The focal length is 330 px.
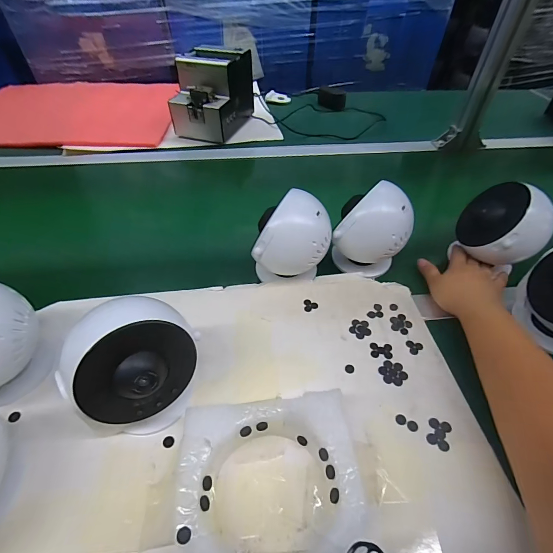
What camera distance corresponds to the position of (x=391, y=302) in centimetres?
42.7

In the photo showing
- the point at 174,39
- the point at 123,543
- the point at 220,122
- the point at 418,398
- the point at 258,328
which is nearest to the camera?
the point at 123,543

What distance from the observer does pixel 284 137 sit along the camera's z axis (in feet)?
2.52

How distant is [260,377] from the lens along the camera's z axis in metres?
0.35

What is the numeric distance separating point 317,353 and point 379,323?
92 mm

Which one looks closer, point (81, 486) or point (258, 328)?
point (81, 486)

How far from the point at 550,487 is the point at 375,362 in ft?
0.55

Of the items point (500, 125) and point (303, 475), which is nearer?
point (303, 475)

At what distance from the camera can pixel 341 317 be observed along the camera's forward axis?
409 millimetres

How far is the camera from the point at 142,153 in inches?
28.66

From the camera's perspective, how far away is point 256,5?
0.90 meters

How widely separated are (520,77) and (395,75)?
1.653ft

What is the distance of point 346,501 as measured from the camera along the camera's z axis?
0.821 feet

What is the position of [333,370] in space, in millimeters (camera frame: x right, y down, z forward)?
(64, 104, 362)

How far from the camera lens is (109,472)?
290 mm

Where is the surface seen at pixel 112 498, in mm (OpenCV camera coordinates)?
(-141, 190, 279)

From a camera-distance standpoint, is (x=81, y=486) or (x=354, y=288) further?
(x=354, y=288)

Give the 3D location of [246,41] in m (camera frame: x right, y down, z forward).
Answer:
(-0.087, -0.690, 0.957)

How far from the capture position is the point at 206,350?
14.15 inches

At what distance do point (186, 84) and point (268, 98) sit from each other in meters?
0.28

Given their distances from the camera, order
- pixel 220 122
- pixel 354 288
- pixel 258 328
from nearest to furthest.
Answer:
pixel 258 328
pixel 354 288
pixel 220 122

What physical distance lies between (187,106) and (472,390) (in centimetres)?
72.3

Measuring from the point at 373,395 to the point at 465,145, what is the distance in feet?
2.17
